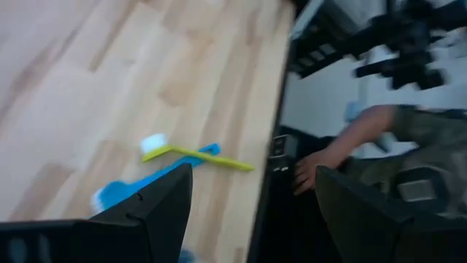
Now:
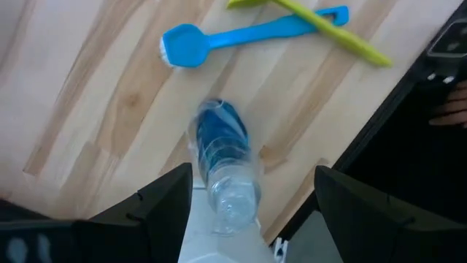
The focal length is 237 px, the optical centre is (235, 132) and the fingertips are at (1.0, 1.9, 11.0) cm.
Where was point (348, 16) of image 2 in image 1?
[219, 148]
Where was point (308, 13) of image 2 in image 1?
[195, 152]
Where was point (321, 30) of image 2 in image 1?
[206, 160]
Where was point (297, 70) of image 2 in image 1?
[199, 190]
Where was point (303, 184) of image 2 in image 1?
out of view
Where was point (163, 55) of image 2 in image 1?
[96, 206]
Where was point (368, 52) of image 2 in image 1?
[238, 165]
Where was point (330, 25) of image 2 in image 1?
[210, 156]
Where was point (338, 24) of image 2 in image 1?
[215, 154]
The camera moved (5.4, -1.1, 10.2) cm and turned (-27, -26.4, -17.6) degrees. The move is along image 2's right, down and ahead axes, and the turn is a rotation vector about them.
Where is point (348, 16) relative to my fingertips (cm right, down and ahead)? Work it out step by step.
In image 1: (219, 148)
Lens distortion: small, but there's too little parallax to triangulate reliably
Depth ≈ 27.4 cm
Right of the camera ≈ 13.2 cm
Down from the camera ≈ -13.6 cm
From the fingertips = (right, down, depth) − fingertips = (13.2, -13.6, 27.4) − (1.0, 1.9, 11.0) = (12.2, -15.5, 16.4) cm
If I closed now, would that point be between the fingertips? no
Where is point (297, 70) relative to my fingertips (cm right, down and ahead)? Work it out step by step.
In image 1: (199, 190)
Lens distortion: small
Without the rotation = (199, 190) rotated by (27, 26.4, 17.6) degrees = (313, 80)
Disparity in x = 313 − 297 = 16 px
Pixels from centre = 313 − 235 = 78 px
Depth = (focal length × move right − pixels from centre × move ahead) ÷ disparity = (237 × 5.4 − 78 × 10.2) ÷ 16 = (1279.8 − 795.6) ÷ 16 = 484.2 ÷ 16 = 30.3 cm
Right of the camera = (x − centre x) × depth ÷ focal length = (297 − 235) × 30.3 ÷ 237 = 7.9 cm
Down from the camera = (y − centre y) × depth ÷ focal length = (70 − 132) × 30.3 ÷ 237 = -7.9 cm
From the fingertips = (right, down, depth) − fingertips = (7.9, -7.9, 30.3) − (1.0, 1.9, 11.0) = (6.9, -9.8, 19.3) cm
If I closed now, would that point be between the fingertips? no
